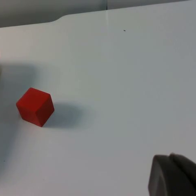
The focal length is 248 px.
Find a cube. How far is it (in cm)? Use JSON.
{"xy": [35, 106], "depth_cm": 46.8}
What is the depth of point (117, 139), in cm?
46.2
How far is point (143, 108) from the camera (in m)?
0.500
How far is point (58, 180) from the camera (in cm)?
42.3
